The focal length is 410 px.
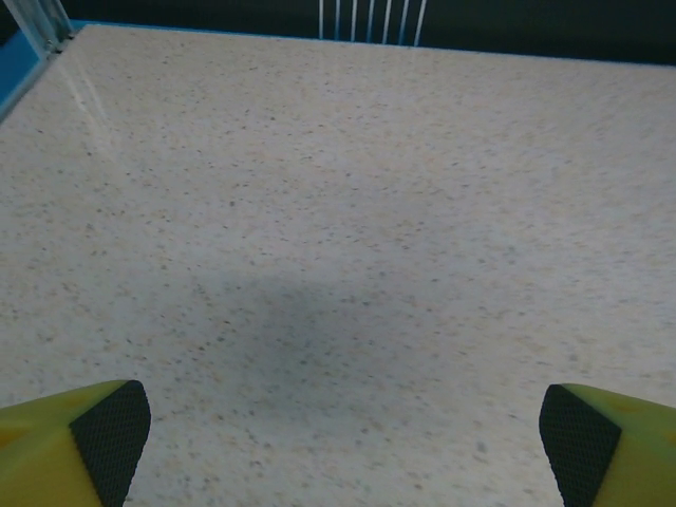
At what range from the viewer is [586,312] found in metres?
0.272

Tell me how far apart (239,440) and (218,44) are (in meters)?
0.402

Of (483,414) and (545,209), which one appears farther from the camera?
(545,209)

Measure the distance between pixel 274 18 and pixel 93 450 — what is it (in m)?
0.500

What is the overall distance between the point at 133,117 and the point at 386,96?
0.236 meters

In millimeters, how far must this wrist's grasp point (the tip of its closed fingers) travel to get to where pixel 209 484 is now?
158

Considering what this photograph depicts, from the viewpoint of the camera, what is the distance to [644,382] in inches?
9.67

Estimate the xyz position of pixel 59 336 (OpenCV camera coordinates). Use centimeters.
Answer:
(-17.1, 5.1, 25.1)

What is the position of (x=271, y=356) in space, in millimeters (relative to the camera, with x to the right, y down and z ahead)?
(-40, 62, 248)

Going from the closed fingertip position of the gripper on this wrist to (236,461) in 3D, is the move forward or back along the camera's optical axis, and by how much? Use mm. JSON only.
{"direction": "forward", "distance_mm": 122}

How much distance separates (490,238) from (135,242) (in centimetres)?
25.8

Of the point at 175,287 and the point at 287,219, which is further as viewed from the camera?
the point at 287,219

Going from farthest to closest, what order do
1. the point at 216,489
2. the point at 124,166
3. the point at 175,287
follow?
the point at 124,166 > the point at 175,287 > the point at 216,489

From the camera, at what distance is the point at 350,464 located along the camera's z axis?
0.708 feet

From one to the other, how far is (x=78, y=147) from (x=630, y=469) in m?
0.408

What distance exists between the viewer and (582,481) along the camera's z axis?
0.078m

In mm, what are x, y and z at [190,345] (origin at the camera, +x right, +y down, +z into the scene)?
(-90, 57, 250)

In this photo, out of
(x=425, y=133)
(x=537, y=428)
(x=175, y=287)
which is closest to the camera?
(x=537, y=428)

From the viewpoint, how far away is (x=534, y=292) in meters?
0.279

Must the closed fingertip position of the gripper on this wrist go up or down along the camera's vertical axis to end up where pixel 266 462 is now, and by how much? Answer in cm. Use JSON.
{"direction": "down", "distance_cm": 7.6}

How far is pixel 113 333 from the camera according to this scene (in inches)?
9.96

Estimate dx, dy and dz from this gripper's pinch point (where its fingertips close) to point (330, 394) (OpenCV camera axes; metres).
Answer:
(-0.006, 0.047, 0.143)

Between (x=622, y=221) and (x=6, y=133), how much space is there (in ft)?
1.697

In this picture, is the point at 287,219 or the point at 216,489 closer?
the point at 216,489

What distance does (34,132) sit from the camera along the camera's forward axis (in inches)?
13.99

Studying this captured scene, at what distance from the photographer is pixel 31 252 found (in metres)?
0.284

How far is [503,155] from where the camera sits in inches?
14.01
